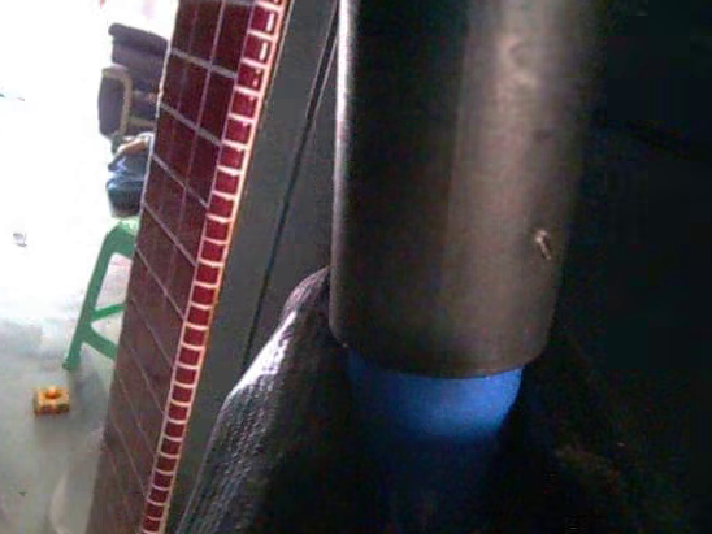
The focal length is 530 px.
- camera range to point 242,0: 34.4 cm
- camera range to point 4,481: 101.4 cm
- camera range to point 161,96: 46.6 cm
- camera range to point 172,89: 44.9 cm
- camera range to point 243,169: 37.2 cm
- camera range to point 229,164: 37.1 cm
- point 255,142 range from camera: 36.5 cm
